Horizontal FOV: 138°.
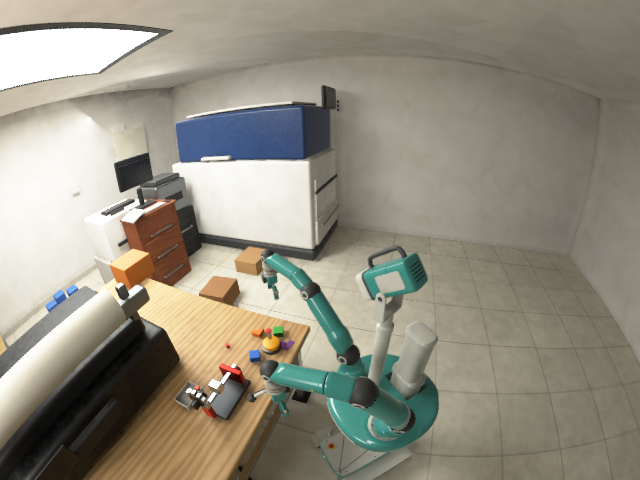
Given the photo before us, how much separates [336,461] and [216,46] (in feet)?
13.61

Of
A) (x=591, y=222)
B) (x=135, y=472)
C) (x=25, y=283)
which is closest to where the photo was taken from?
(x=135, y=472)

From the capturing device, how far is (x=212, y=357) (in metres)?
1.36

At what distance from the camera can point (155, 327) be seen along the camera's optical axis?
118.7cm

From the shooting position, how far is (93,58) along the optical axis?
1537mm

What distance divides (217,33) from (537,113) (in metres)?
4.53

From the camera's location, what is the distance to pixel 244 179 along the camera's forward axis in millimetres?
3548

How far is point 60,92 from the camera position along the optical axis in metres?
2.02

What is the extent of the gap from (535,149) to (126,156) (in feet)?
23.30

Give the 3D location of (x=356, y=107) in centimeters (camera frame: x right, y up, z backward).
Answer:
(57.5, 208.7, -382.1)

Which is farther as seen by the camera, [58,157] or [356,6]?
[58,157]

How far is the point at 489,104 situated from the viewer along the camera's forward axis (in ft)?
10.19

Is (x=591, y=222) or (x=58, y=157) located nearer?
(x=58, y=157)

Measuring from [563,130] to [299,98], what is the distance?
4489mm

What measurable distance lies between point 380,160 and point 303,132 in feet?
5.14

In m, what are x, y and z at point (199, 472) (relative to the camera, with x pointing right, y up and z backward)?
(-0.516, -0.995, -0.749)

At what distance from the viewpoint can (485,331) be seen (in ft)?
7.78

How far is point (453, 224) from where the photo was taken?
414.4cm

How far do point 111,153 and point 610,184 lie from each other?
8.48 metres

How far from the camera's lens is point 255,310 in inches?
113.19

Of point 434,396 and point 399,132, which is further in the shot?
point 399,132

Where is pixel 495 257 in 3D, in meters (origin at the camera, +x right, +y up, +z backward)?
(2.856, -0.285, -3.688)

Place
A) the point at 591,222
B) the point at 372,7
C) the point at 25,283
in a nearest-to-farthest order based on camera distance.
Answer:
the point at 372,7 < the point at 25,283 < the point at 591,222
